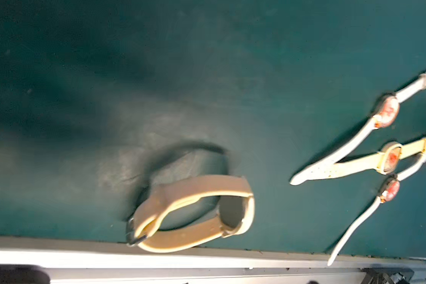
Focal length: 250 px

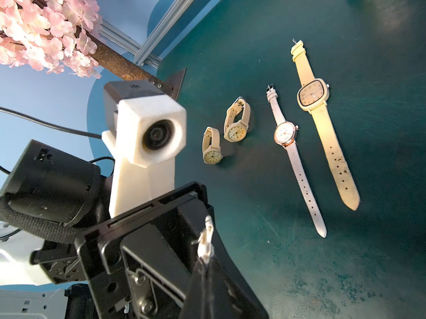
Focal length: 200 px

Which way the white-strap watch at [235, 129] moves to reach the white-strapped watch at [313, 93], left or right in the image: right.
